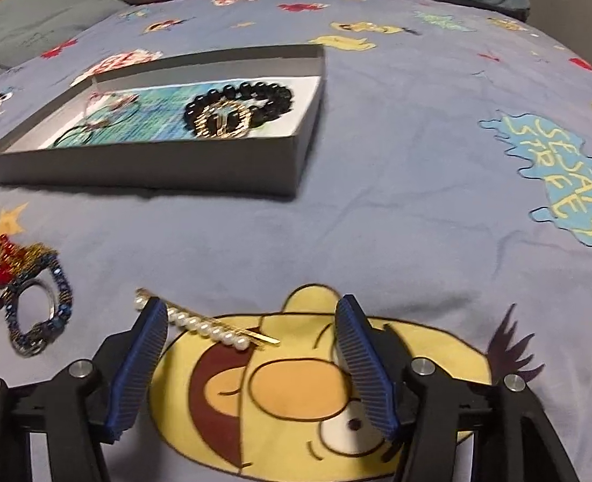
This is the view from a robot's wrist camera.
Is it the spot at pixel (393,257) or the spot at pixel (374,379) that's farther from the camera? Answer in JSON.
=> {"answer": "spot at pixel (393,257)"}
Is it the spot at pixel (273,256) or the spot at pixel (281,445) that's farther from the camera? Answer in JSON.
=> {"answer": "spot at pixel (273,256)"}
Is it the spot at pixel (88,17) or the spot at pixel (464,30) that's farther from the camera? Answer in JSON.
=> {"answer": "spot at pixel (88,17)"}
